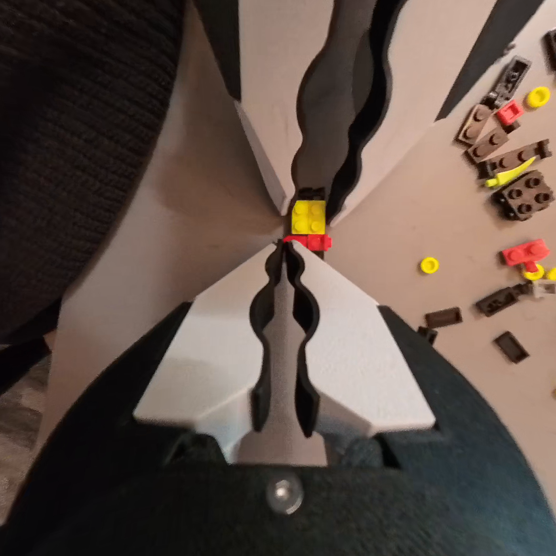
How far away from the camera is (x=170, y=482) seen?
0.052m

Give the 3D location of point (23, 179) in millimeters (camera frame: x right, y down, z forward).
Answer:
(-112, -44, 143)

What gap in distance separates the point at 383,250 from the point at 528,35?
0.110 m

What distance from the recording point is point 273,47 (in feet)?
0.293

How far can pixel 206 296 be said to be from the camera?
9.9cm

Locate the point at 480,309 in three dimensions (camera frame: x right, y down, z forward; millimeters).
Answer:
(103, 16, 159)

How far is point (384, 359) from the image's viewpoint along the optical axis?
0.077 m

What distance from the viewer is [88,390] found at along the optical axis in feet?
0.235

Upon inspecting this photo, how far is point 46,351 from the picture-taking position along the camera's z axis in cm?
39.0

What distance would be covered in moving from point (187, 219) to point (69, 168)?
0.056 m

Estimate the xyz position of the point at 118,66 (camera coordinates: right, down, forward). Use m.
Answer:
(-0.068, -0.091, 0.137)

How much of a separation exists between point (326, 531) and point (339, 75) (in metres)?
0.168

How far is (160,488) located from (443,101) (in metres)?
0.125

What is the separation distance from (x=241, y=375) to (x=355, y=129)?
96 millimetres

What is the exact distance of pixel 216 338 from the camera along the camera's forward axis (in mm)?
84

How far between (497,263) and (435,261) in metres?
0.030

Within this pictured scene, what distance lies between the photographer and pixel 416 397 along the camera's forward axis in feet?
0.224

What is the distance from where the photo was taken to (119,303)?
189 mm
